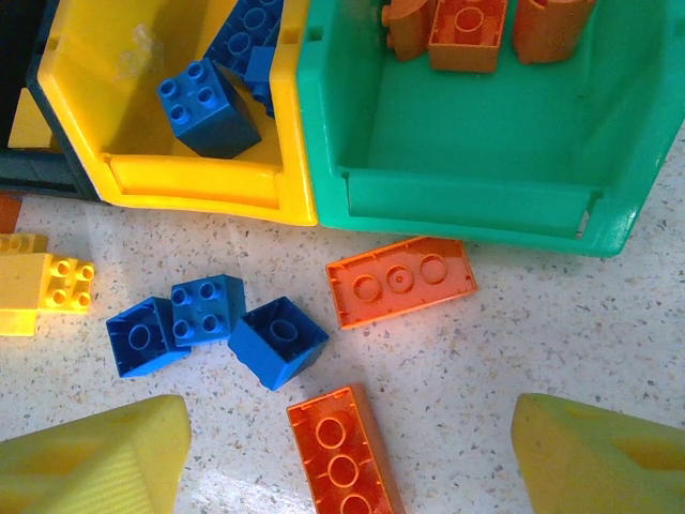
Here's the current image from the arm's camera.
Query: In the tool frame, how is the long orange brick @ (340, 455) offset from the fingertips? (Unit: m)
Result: Move the gripper 0.003 m left, 0.079 m down and 0.053 m forward.
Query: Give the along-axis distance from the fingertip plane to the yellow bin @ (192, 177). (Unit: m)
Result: The yellow bin @ (192, 177) is 0.124 m ahead.
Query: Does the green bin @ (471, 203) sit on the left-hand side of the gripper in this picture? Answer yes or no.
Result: No
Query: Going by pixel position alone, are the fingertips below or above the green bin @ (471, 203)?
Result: The fingertips appear below the green bin @ (471, 203) in the image.
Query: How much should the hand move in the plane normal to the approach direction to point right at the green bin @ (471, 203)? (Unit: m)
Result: The in-plane displacement from the gripper axis to the green bin @ (471, 203) amounts to 0.047 m right and 0.020 m up.
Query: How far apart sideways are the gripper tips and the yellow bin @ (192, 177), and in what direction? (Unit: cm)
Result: Probably 7.3 cm left.
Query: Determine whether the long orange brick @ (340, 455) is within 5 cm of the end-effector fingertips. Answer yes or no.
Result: No
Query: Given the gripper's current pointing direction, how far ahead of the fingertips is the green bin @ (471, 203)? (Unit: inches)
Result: About 3.4 in, forward only.
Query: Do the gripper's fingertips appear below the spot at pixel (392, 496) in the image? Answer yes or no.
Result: No.
